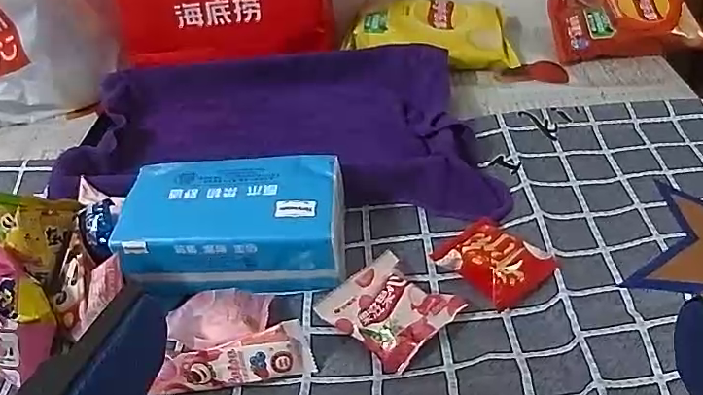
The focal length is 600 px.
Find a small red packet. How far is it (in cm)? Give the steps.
Position in the image: (494, 261)
Edge pixels: (475, 289), (515, 235)
Apparent size = √((515 - 475)² + (289 - 235)²) = 67 px
Physical size ≈ 4.4 cm
Distance = focal length × physical size / apparent size = 600 × 4.4 / 67 = 39.4 cm
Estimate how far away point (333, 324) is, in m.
0.356
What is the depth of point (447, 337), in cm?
35.3
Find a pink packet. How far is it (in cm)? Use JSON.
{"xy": [224, 352], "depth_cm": 31.5}
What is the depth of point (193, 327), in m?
0.343
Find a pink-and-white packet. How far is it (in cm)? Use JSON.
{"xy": [389, 308], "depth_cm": 35.3}
